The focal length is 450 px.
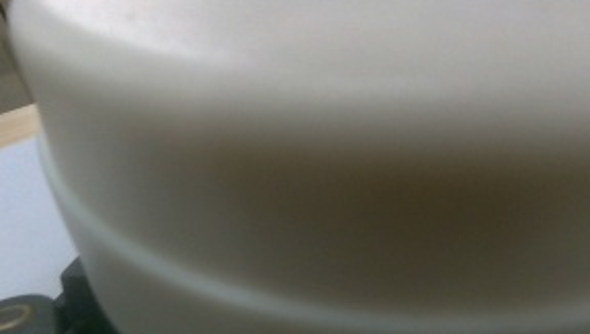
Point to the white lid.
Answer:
(377, 142)

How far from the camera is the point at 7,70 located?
1.215 metres

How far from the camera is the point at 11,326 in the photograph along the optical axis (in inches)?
2.35

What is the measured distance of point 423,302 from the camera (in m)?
0.056

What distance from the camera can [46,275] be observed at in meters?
0.174

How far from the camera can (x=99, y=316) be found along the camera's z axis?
0.072m

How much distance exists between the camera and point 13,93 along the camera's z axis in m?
1.244
